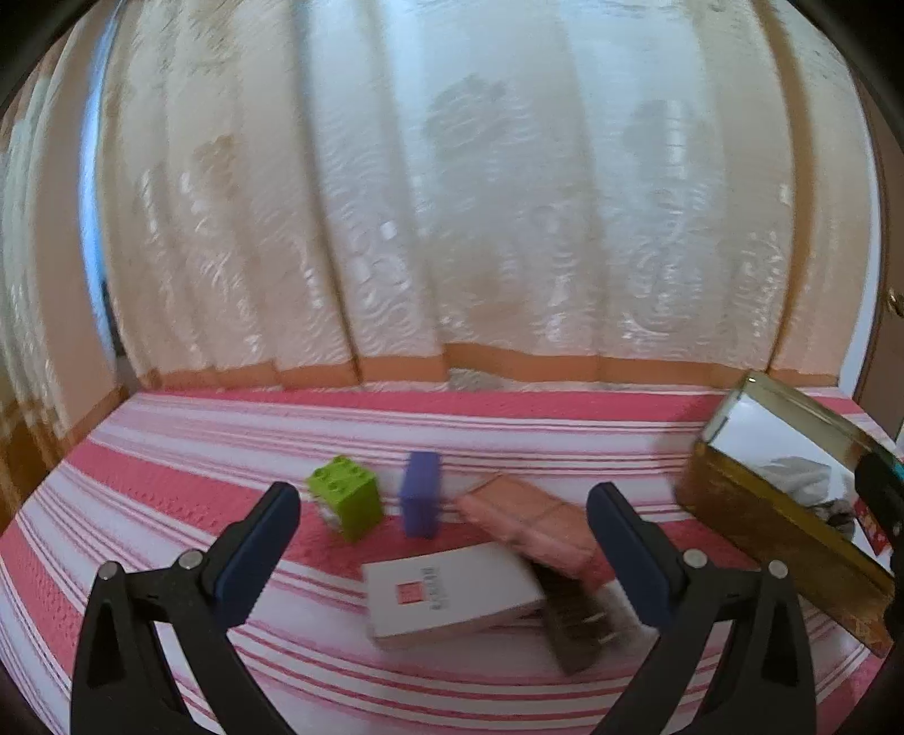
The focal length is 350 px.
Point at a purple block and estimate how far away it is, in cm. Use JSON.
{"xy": [421, 493], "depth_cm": 17.8}
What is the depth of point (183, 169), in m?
0.234
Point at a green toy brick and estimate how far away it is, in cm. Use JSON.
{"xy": [346, 498], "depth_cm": 17.7}
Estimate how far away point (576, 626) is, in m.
0.121
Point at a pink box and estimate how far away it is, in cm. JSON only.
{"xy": [531, 526], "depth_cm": 15.4}
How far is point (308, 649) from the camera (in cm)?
12.5
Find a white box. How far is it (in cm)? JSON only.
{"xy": [446, 593], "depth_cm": 13.7}
